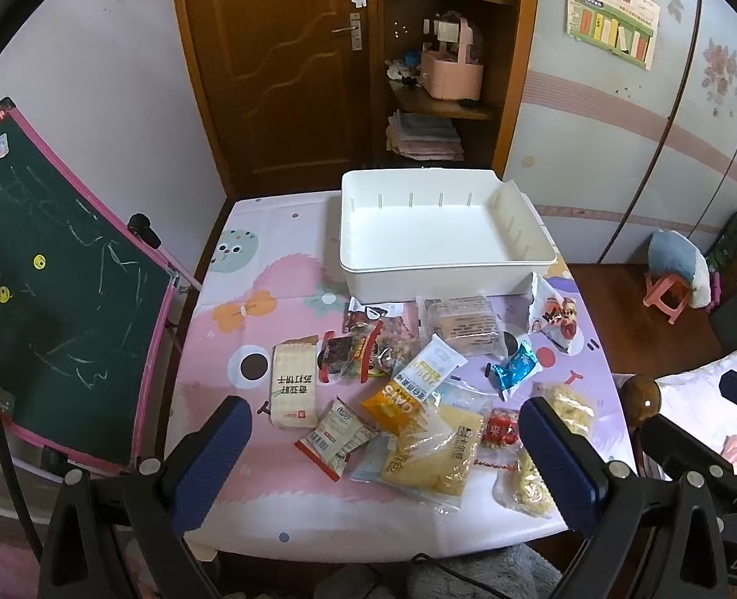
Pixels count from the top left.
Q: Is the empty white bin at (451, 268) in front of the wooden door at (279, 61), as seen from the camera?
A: yes
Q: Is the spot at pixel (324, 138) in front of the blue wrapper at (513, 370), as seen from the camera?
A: no
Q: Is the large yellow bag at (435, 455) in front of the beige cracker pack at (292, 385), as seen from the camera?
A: yes
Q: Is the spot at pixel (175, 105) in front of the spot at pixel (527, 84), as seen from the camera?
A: no
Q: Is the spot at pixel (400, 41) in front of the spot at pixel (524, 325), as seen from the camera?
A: no
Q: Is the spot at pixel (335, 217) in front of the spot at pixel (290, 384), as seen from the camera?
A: no
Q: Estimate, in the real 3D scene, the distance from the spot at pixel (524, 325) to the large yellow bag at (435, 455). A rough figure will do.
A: 0.24 m
